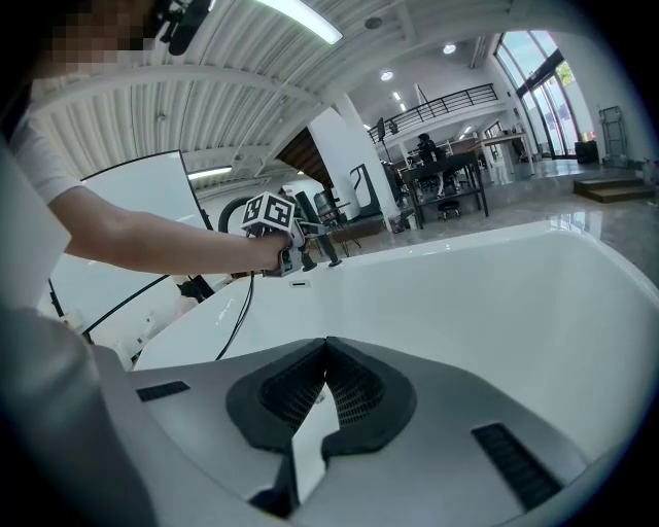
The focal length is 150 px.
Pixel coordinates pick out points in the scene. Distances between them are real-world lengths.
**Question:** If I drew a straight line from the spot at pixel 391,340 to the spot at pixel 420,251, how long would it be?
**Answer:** 263 mm.

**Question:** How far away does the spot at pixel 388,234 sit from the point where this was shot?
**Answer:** 2563 mm.

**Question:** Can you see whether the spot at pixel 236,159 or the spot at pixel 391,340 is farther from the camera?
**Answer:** The spot at pixel 236,159.

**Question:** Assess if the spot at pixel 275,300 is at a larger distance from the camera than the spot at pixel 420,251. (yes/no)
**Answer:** Yes.

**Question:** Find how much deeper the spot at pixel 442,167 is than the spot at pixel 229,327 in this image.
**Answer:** 680 mm.

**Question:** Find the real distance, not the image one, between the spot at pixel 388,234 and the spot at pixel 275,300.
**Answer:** 2369 mm.

